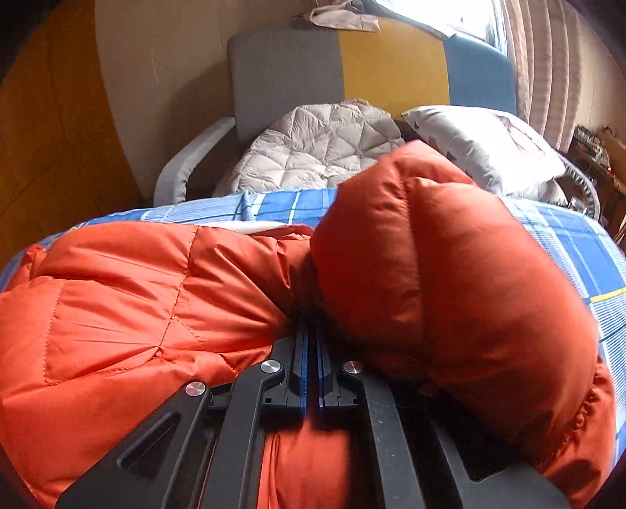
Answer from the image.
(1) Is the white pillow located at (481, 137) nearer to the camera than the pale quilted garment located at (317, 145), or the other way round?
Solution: The white pillow
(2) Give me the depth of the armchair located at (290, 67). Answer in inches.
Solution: 23.2 inches
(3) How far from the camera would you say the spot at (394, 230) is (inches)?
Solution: 2.8 inches
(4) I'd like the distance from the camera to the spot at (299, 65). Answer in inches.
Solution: 23.0 inches
